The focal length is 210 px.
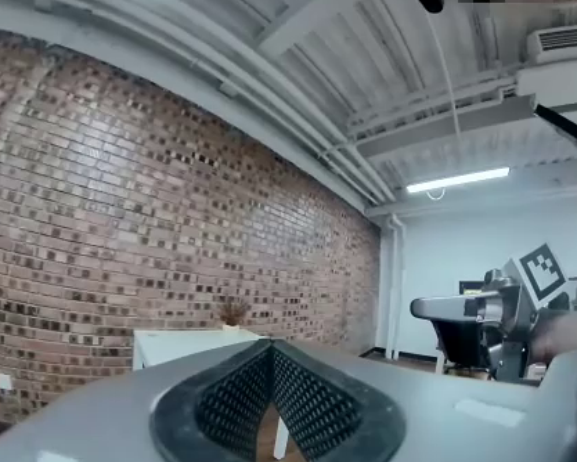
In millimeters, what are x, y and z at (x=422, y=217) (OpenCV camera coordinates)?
(2284, -243, 3293)

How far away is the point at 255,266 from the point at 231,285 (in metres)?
0.260

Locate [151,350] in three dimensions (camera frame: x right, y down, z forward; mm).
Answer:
(-613, 544, 737)

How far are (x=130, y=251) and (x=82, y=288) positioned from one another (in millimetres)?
333

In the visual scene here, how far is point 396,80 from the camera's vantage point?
1604 mm

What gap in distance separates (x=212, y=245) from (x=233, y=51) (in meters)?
1.539

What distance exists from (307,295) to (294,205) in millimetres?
917

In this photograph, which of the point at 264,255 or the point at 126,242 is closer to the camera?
the point at 126,242

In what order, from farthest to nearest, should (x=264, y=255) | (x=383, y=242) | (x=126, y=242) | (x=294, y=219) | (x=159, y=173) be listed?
1. (x=383, y=242)
2. (x=294, y=219)
3. (x=264, y=255)
4. (x=159, y=173)
5. (x=126, y=242)

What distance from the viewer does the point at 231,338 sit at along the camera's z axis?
46.11 inches

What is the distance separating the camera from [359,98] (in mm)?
1879

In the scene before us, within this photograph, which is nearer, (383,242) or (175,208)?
(175,208)

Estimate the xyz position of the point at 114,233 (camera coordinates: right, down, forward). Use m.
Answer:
(-0.939, -0.001, 0.906)

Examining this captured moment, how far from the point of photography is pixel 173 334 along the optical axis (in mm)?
1025

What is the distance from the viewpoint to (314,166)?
240.7 centimetres

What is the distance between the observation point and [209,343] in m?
1.015

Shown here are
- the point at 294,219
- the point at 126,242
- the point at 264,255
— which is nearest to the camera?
the point at 126,242

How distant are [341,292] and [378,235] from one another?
1748mm

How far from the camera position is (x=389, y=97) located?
1.798m

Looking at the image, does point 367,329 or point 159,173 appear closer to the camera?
point 159,173

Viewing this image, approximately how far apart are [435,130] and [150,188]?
249.4 centimetres

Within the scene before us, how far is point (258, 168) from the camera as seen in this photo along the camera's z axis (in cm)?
176.0

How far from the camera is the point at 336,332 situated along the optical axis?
7.907ft
